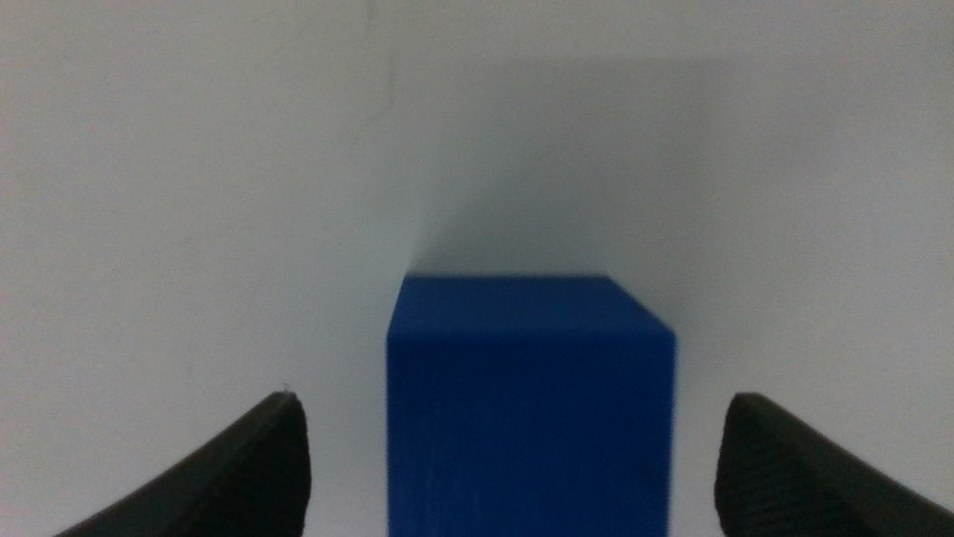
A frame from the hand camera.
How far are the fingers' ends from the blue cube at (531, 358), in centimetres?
approx. 1.9 centimetres
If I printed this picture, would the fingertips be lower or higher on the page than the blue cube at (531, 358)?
lower
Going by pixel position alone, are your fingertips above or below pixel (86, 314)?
below
